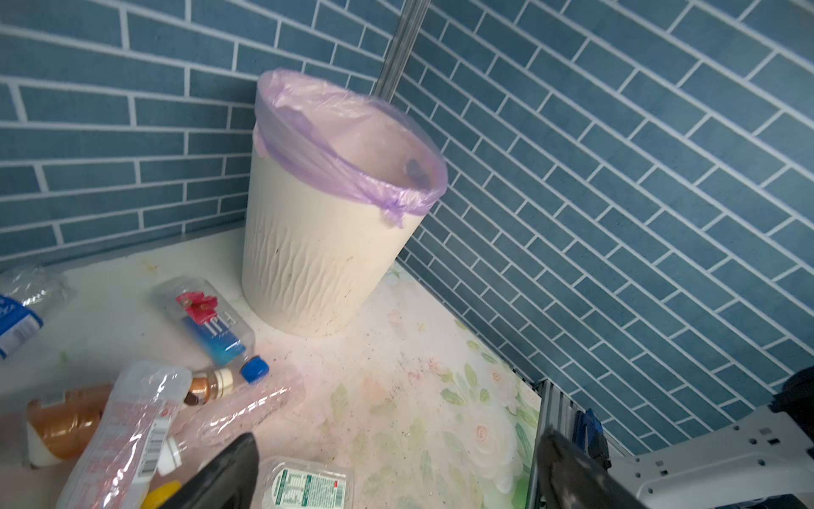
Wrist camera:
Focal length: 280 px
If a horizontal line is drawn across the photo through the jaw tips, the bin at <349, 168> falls above it.
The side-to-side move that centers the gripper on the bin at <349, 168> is 0.04 m left.
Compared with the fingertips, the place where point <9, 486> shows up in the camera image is lower.
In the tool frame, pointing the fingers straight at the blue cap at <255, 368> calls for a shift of 0.18 m left and 0.18 m down.
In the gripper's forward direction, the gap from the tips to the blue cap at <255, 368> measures 0.23 m.
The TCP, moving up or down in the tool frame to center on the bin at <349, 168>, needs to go 0.05 m up.
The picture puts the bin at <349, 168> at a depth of 0.29 m.
